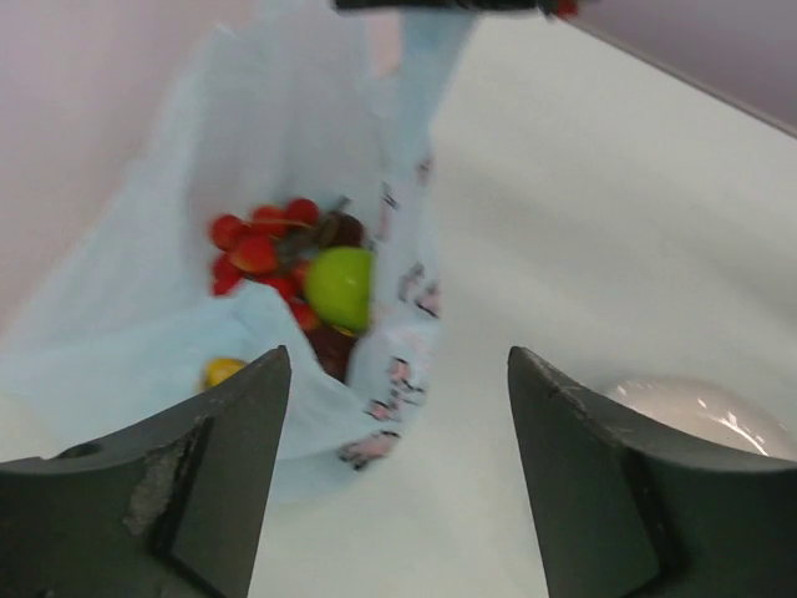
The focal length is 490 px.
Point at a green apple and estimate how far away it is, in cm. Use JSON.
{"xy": [339, 287], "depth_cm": 42.5}
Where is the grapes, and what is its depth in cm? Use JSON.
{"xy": [255, 249], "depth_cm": 44.7}
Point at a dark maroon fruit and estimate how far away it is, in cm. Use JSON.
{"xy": [329, 349], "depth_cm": 43.7}
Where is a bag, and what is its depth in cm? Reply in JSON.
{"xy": [112, 324], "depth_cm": 50.7}
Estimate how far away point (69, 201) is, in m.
0.463
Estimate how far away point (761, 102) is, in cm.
64.2
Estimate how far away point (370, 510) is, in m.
0.405
